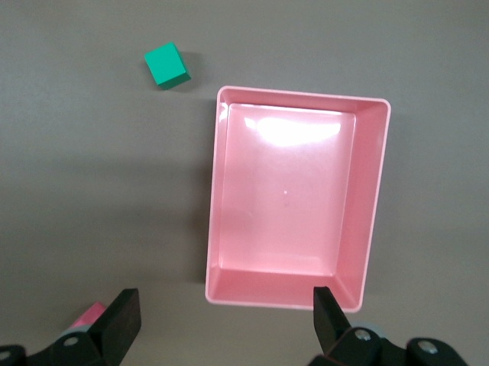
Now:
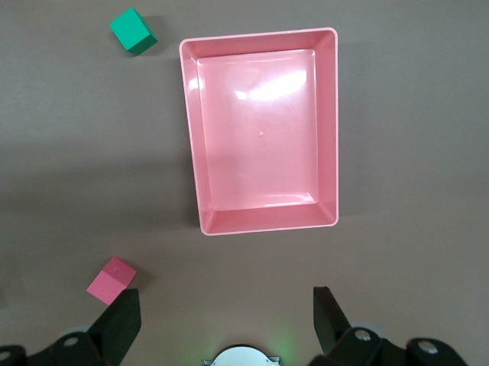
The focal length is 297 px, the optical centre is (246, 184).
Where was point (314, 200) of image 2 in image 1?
[331, 273]
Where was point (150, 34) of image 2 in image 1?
[186, 72]
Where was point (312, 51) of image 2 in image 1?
[354, 116]
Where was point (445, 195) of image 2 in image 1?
[472, 287]
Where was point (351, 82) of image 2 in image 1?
[388, 154]
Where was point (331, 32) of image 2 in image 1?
[385, 104]
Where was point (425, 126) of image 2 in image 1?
[460, 211]
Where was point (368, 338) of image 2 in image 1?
on the gripper
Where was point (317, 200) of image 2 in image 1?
[334, 272]
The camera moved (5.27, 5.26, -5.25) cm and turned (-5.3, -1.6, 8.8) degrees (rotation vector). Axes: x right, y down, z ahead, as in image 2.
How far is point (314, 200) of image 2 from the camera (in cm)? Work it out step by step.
Match in image 1: (331, 273)
Lens distortion: small
Without the rotation = (331, 273) rotated by (5.3, 1.6, -8.8) degrees = (349, 230)
Shift in x = 349 - 314 = 35 px
Pixels from centre = 349 - 246 = 103 px
Depth = (focal length * move right - pixels from centre * move ahead) / shift = (297 * 5.27 - 103 * (-5.25)) / 35 = (1565.19 - (-540.75)) / 35 = 2105.94 / 35 = 60.2 cm
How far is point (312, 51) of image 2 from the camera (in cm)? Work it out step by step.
Match in image 1: (354, 116)
Lens distortion: small
Without the rotation = (354, 116) rotated by (5.3, 1.6, -8.8) degrees = (352, 68)
Shift in x = 352 - 312 = 40 px
Pixels from centre = 352 - 246 = 106 px
Depth = (focal length * move right - pixels from centre * move ahead) / shift = (297 * 5.27 - 106 * (-5.25)) / 40 = (1565.19 - (-556.5)) / 40 = 2121.69 / 40 = 53.0 cm
